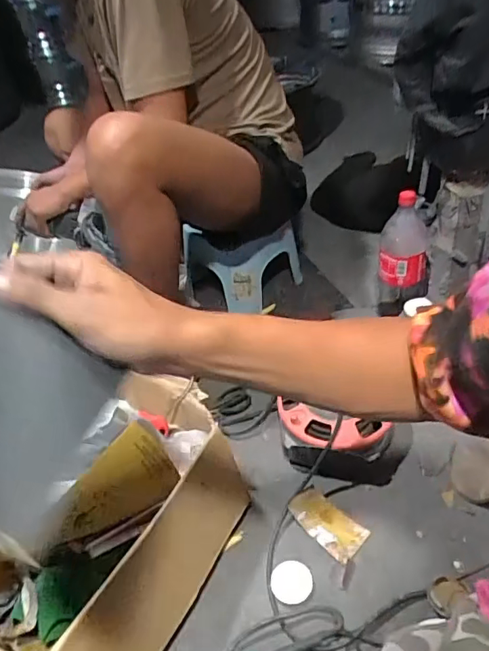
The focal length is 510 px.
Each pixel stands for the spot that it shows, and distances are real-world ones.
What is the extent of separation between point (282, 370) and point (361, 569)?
503mm

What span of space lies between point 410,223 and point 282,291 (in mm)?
353

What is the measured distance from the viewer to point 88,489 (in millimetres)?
595

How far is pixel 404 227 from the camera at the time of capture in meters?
1.003

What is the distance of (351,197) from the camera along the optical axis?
137.9 centimetres

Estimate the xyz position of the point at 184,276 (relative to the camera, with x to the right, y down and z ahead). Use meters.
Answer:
(-0.151, -0.124, 1.295)

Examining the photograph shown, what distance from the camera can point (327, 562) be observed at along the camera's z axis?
2.498 feet

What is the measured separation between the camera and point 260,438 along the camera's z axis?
0.934 metres

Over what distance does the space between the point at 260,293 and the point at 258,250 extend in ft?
0.376

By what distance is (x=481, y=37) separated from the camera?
2.106 feet

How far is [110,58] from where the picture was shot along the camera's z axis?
98.1 centimetres

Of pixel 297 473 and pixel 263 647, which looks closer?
pixel 263 647

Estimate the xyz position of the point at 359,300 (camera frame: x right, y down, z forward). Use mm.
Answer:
(266, -57, 1190)

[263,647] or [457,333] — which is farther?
[263,647]

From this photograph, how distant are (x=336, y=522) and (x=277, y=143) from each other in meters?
0.677

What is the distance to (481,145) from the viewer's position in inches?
29.71

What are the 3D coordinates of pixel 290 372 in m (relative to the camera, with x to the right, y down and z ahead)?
(0.035, 0.035, 0.387)

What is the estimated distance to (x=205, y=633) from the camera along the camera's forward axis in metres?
0.719

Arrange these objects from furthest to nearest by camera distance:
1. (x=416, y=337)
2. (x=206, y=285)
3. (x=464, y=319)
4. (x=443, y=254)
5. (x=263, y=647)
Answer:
(x=206, y=285) → (x=443, y=254) → (x=263, y=647) → (x=416, y=337) → (x=464, y=319)

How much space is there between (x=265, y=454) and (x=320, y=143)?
1.174 meters

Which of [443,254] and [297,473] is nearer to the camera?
[297,473]

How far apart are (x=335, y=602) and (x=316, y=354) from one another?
49.6 centimetres

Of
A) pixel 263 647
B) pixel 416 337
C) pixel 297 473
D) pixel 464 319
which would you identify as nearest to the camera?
pixel 464 319
